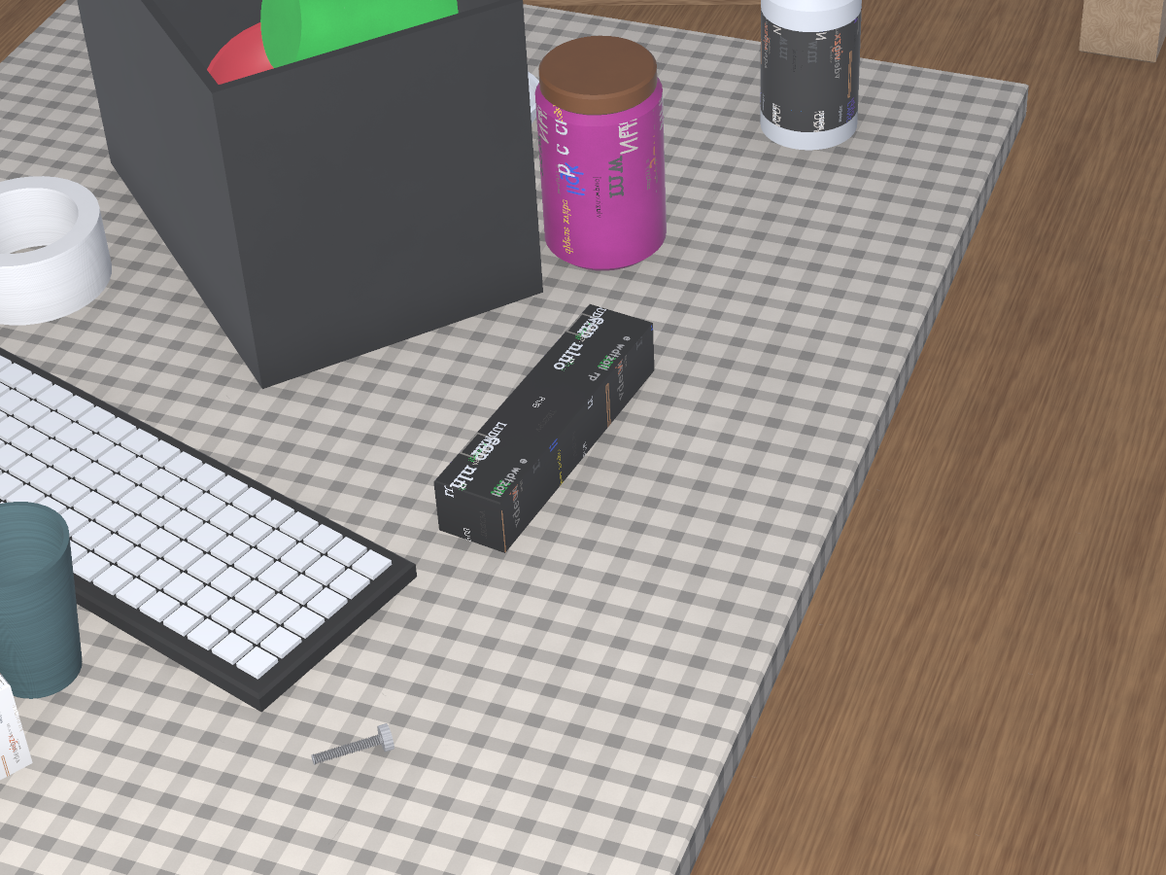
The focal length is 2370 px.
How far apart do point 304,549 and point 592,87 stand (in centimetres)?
36.0

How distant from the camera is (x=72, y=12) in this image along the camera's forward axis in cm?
188.3

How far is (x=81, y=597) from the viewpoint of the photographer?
135.4 cm

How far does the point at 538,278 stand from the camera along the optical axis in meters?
1.564

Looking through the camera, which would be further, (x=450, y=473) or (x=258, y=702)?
(x=450, y=473)

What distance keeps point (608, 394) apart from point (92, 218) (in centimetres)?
38.4

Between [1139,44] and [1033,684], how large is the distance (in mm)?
1204

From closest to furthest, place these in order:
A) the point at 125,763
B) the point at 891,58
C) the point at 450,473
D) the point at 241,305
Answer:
the point at 125,763, the point at 450,473, the point at 241,305, the point at 891,58

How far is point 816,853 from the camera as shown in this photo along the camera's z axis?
2230 millimetres

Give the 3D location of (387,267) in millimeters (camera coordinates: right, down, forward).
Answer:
(-124, -107, 1499)

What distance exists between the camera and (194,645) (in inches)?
51.79

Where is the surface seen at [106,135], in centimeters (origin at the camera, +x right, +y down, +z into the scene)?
(-34.1, -21.6, 169.5)

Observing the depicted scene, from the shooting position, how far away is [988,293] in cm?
287.7

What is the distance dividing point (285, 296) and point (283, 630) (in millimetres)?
251

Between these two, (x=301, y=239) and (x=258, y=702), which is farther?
(x=301, y=239)

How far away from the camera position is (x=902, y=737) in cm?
233.6

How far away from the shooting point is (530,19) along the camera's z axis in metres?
1.842
